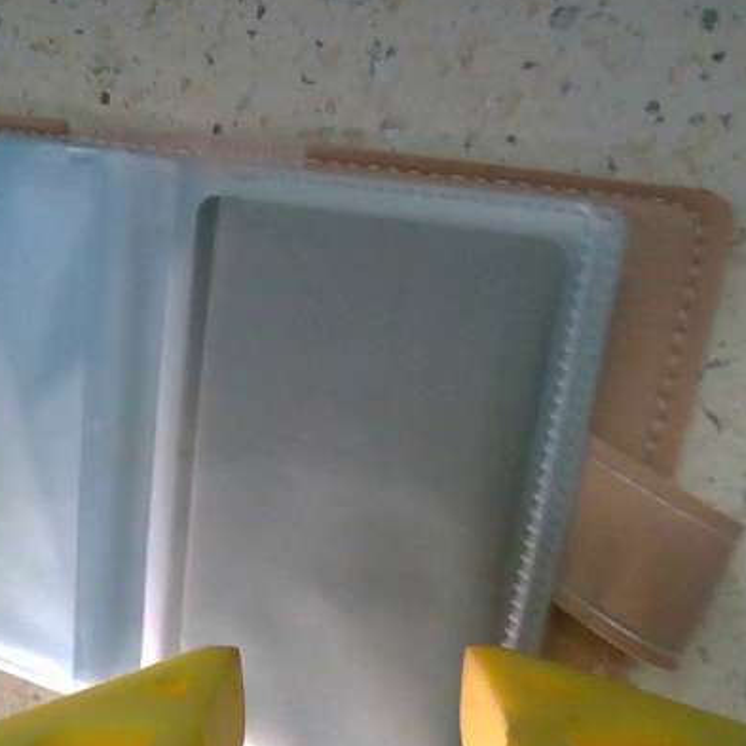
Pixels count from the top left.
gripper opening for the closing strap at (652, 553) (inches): 0.9
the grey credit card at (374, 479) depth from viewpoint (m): 0.107
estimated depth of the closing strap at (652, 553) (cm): 10.4
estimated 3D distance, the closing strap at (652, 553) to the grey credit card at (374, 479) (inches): 1.6
